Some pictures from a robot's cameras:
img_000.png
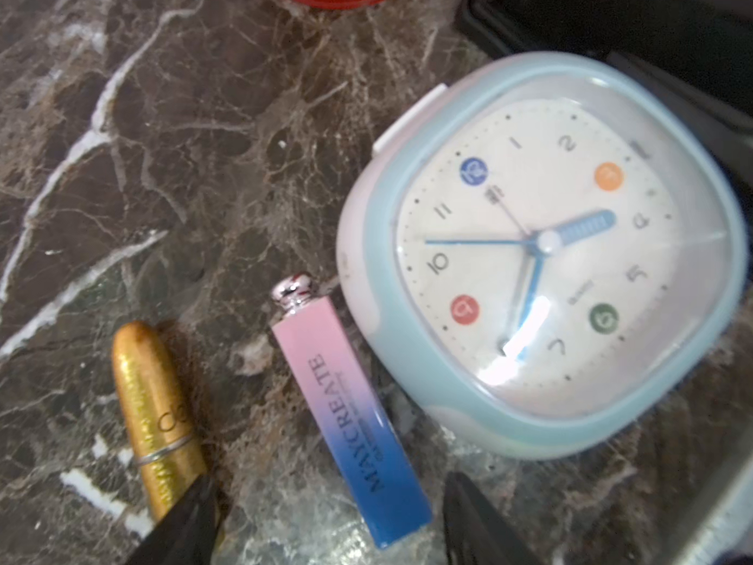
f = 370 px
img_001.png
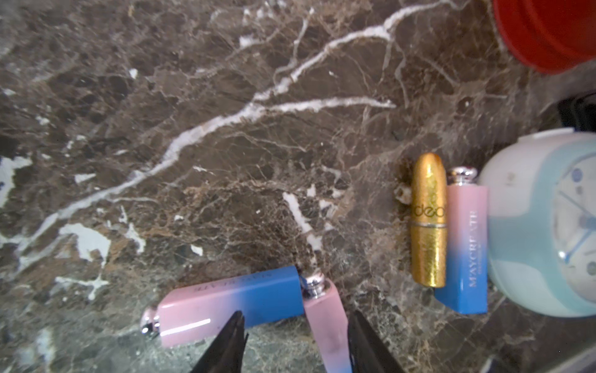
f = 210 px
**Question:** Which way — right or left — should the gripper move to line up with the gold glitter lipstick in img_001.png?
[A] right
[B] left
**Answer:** [A]

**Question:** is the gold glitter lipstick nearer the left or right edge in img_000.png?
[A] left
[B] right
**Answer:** [A]

